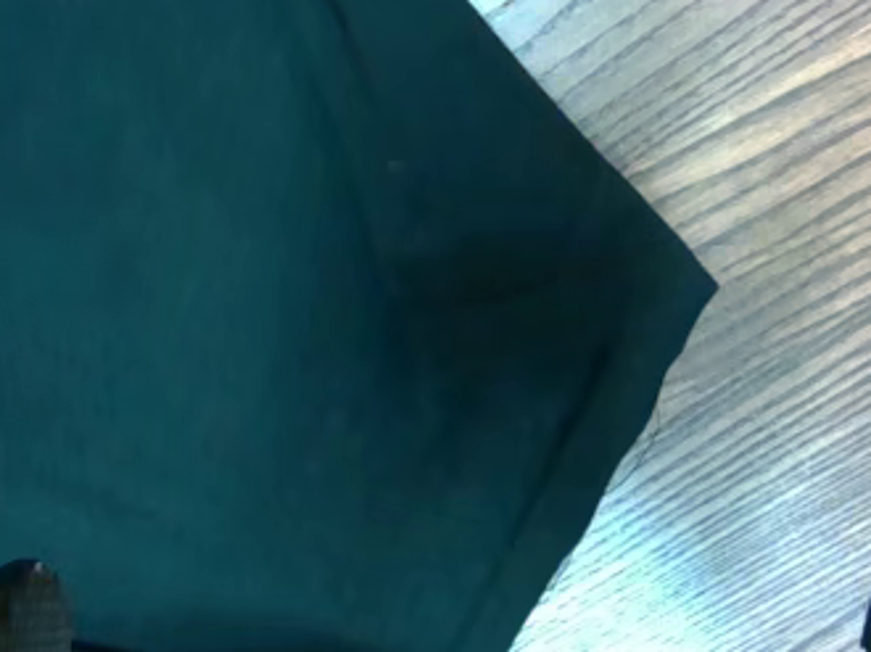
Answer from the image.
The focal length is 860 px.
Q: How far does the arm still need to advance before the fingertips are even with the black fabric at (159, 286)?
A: About 0.165 m
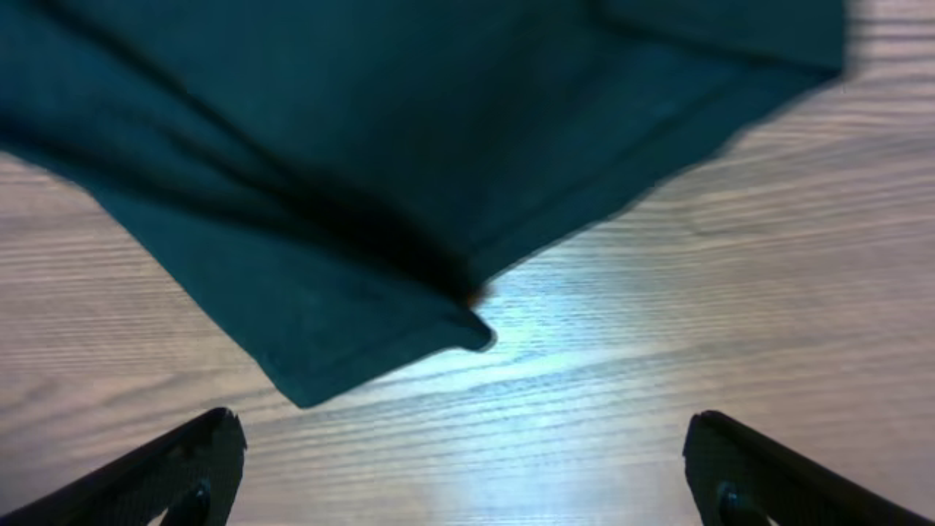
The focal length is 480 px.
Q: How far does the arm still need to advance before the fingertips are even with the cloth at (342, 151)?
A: About 0.120 m
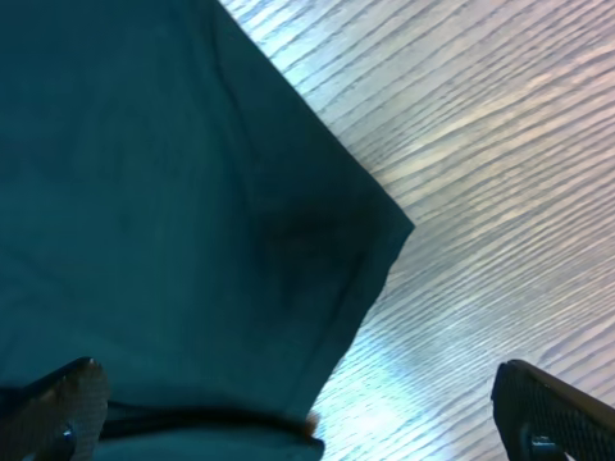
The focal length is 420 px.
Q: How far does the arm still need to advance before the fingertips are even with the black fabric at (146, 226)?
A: About 0.164 m
